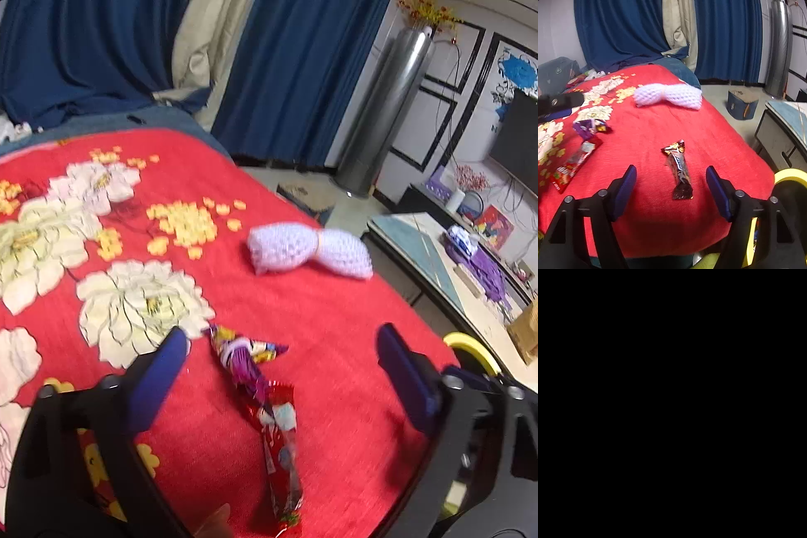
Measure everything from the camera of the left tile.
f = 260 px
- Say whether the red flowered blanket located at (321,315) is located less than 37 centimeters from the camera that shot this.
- yes
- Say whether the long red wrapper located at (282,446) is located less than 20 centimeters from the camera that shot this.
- yes
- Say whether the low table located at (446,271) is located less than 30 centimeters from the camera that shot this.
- no
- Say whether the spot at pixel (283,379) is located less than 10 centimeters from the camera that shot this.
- no
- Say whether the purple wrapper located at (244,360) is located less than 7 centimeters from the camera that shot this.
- no
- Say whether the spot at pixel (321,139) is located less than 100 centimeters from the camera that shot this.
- no
